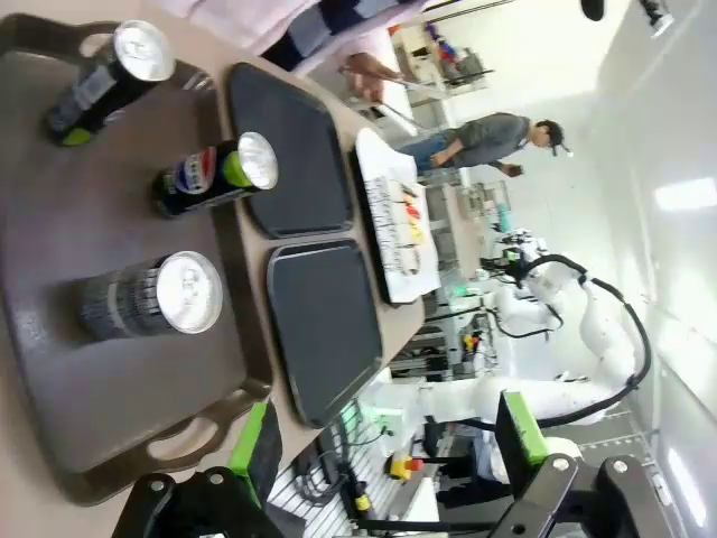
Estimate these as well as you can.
The distance between the camera and the point at (x=63, y=346) comes out to 24.7 cm.
Judging by eye, the point at (x=132, y=242) is 32.7 cm from the camera.
Seen from the camera, the point at (x=37, y=285) lies at a depth of 23.4 cm.
Of the point at (x=99, y=244) and the point at (x=36, y=368), the one farther from the camera is the point at (x=99, y=244).
The segment joining the point at (x=36, y=368) and the point at (x=37, y=285) has a length of 6.1 cm.
Seen from the camera, the point at (x=154, y=35) lies at a depth of 22.6 cm.
